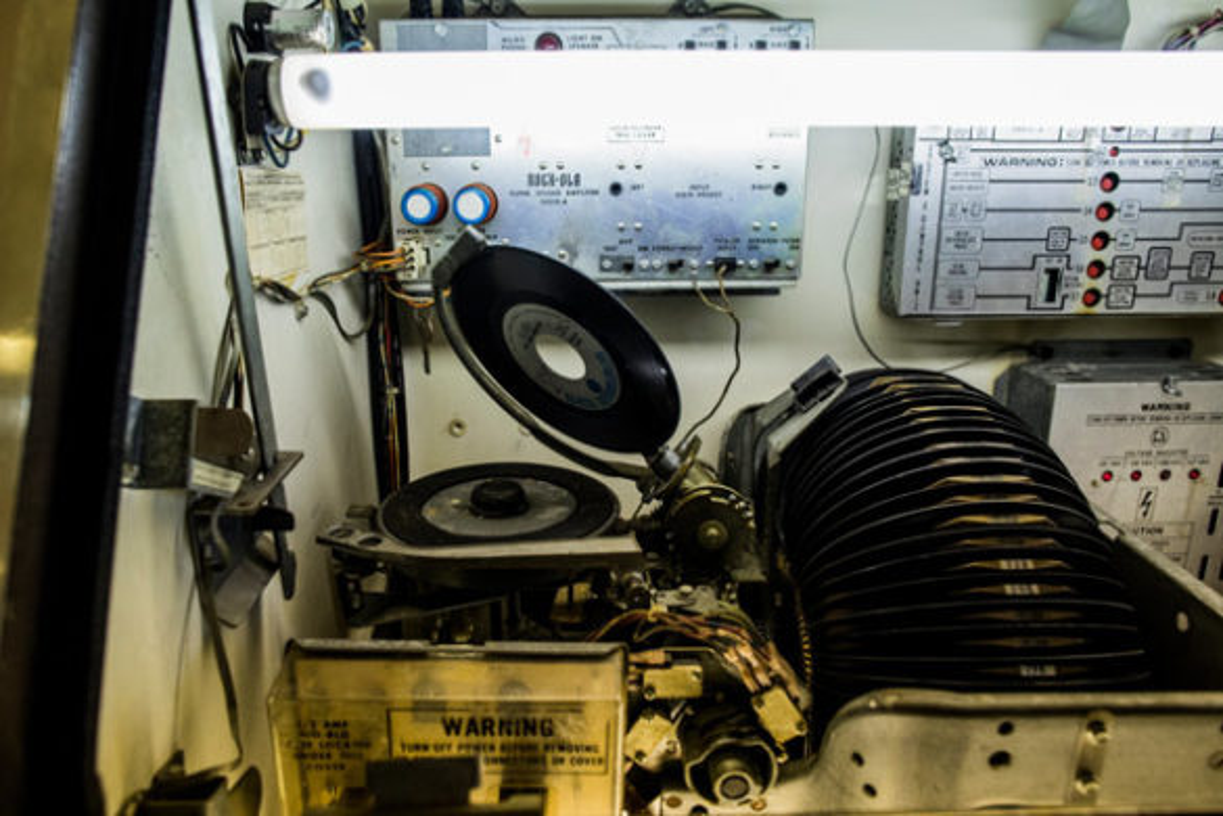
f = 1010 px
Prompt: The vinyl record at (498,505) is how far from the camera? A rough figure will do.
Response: 748 mm.

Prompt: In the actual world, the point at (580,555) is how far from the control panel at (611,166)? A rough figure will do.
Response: 433 mm.

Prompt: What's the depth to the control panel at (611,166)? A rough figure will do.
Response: 957 mm.

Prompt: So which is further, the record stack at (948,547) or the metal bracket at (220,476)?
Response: The record stack.

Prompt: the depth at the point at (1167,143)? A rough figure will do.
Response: 986 mm.

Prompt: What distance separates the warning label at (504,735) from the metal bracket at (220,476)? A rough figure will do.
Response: 217 mm.

